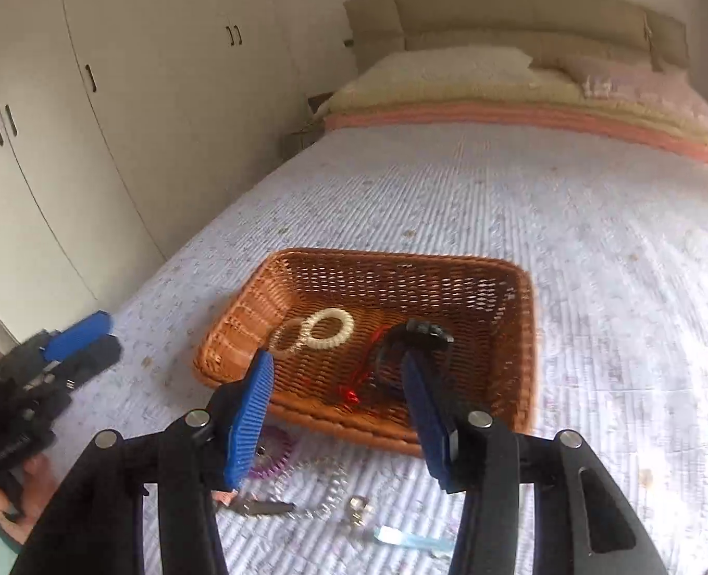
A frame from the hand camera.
Depth reading at pixel 348,277?
(a) 599 millimeters (b) 350 millimeters
(b)
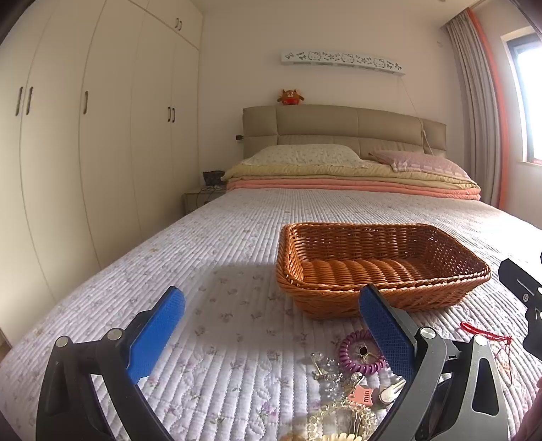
Depth reading at pixel 278,187?
(a) 260 millimeters (b) 554 millimeters (c) 1182 millimeters (d) 2521 millimeters
(c)
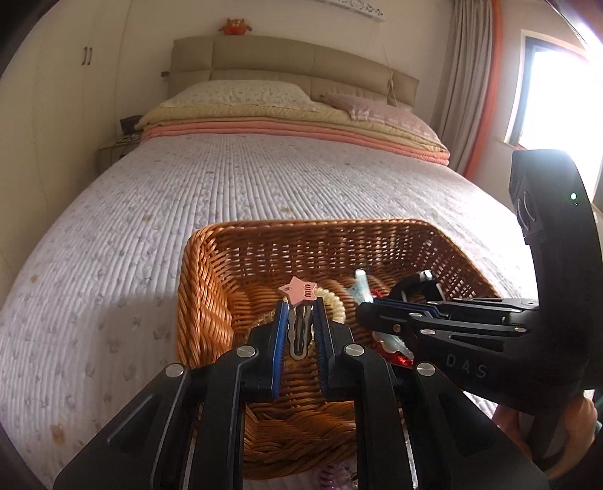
Depth reading at pixel 152,178?
(a) 415 millimeters (b) 737 millimeters
(a)
